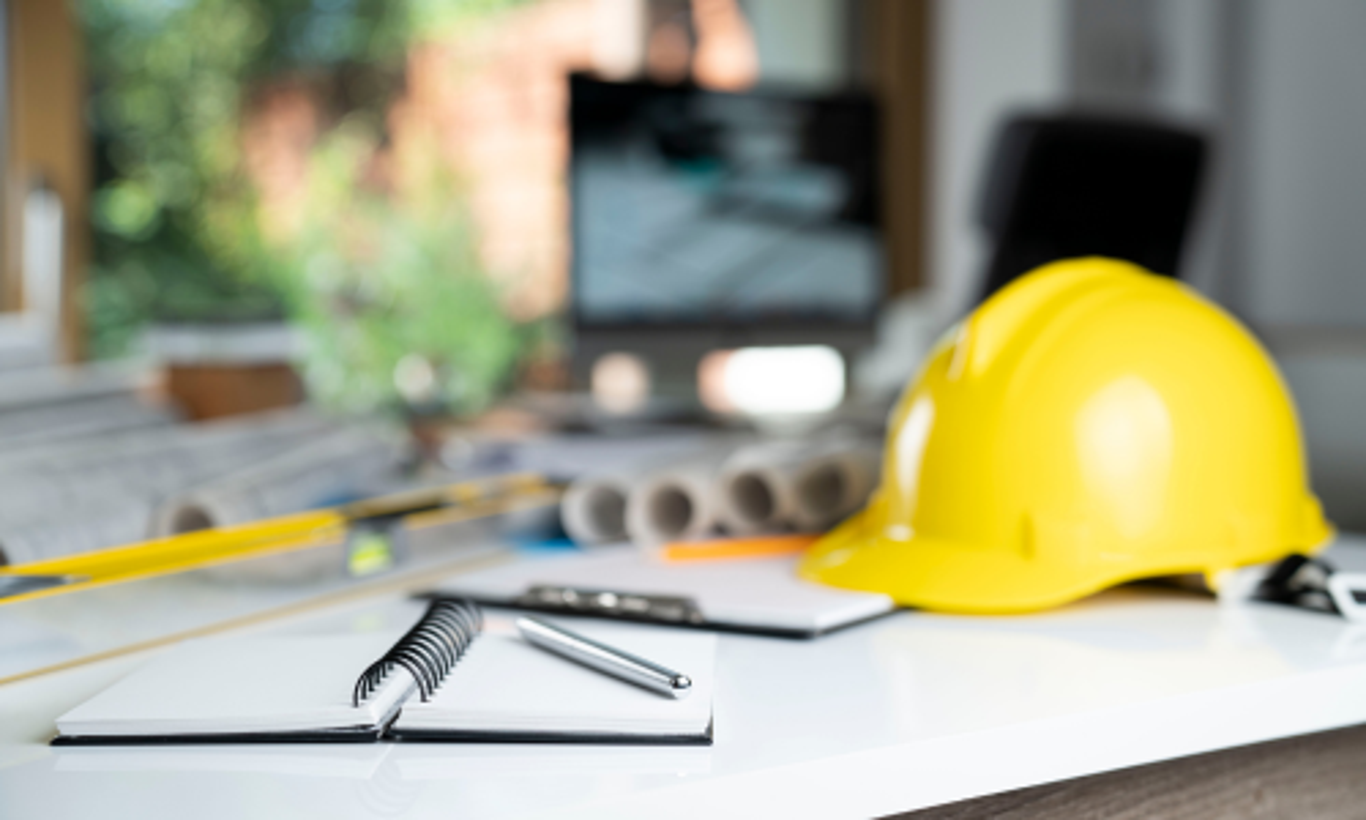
Q: Roughly how far is the spiral notebook seen at x=397, y=690 from the yellow hard hat seen at x=1080, y=452 in the actual scene?
(A) 154.1 cm (B) 19.4 cm (C) 77.3 cm (D) 38.7 cm
A: D
Q: Can you measure the spot at x=1225, y=520 to the spot at x=659, y=487?
(A) 36.7 cm (B) 19.2 cm (C) 10.1 cm (D) 70.0 cm
A: A
Q: need distance the spot at x=1331, y=381 to the spot at x=498, y=539
(A) 120.4 cm (B) 12.2 cm (C) 56.0 cm (D) 26.1 cm
A: C
Q: Tell me if the yellow hard hat seen at x=1080, y=452 is farther away than the spiral notebook seen at x=397, y=690.
(A) No (B) Yes
A: B
